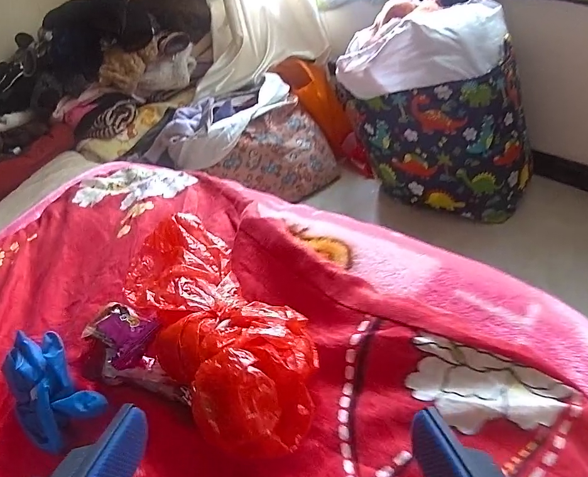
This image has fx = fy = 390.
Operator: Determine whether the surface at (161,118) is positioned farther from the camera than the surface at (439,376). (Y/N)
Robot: Y
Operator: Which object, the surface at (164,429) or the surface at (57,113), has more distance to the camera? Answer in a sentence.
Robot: For the surface at (164,429) versus the surface at (57,113), the deeper object is the surface at (57,113).
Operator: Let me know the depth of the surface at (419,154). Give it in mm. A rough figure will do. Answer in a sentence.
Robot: The distance between the camera and the surface at (419,154) comes out to 1006 mm.
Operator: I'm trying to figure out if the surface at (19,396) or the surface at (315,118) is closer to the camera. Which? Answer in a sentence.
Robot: Checking the surface at (19,396) against the surface at (315,118), the one with less depth is the surface at (19,396).
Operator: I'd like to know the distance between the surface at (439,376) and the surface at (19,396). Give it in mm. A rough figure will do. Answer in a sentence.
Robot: The segment joining the surface at (439,376) and the surface at (19,396) has a length of 227 mm.
